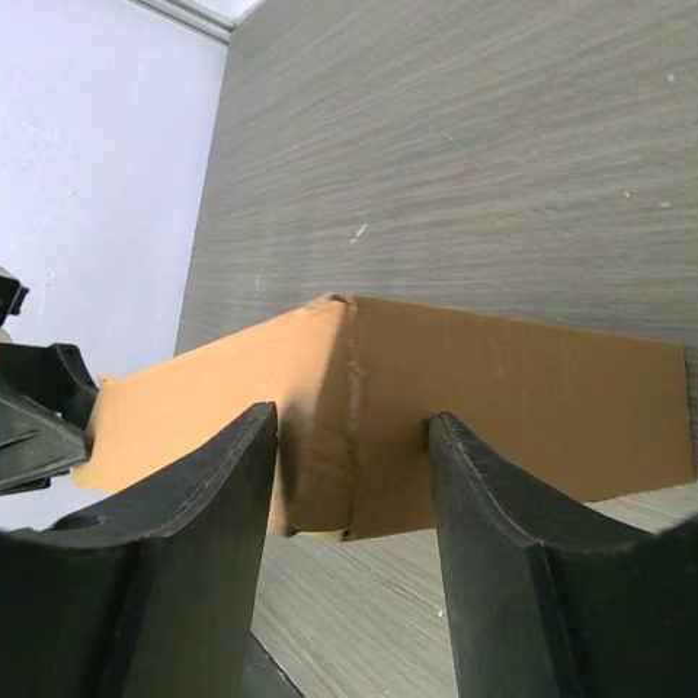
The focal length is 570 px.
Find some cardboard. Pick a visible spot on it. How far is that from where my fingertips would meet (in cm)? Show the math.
Where the fingertips would meet: pixel (350, 417), depth ~ 14.9 cm
Cardboard: pixel (586, 407), depth ~ 19.7 cm
Forward = object depth - fingertip depth = 19.7 - 14.9 = 4.8 cm
Right of the fingertips ~ 8.1 cm
Down from the fingertips ~ 0.3 cm
Distance = sqrt(forward**2 + right**2 + down**2) = sqrt(4.8**2 + 8.1**2 + 0.3**2) = 9.4 cm
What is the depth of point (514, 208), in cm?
34.3
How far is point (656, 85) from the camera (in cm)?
28.0
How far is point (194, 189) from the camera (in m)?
0.881
